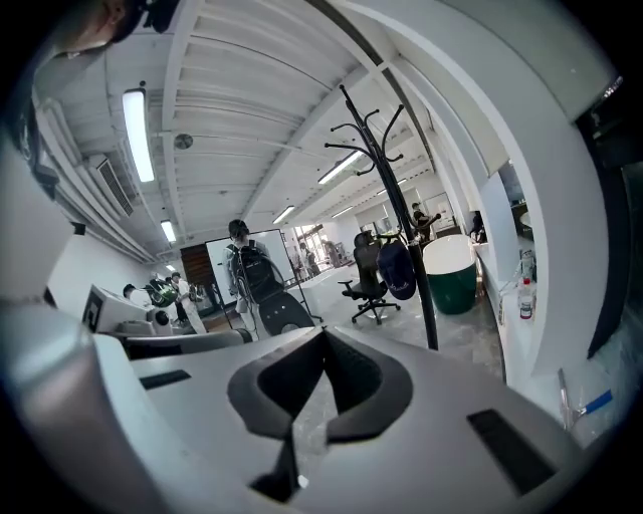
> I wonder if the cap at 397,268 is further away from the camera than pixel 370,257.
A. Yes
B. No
B
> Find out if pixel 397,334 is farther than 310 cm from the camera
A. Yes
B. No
B
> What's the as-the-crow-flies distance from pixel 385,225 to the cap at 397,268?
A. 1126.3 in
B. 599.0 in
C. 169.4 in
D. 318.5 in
C
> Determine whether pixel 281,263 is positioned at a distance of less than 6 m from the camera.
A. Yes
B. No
A
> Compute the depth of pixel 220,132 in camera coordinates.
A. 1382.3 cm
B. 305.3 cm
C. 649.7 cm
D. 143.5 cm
D
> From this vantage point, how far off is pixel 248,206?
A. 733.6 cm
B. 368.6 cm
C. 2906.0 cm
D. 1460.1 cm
B
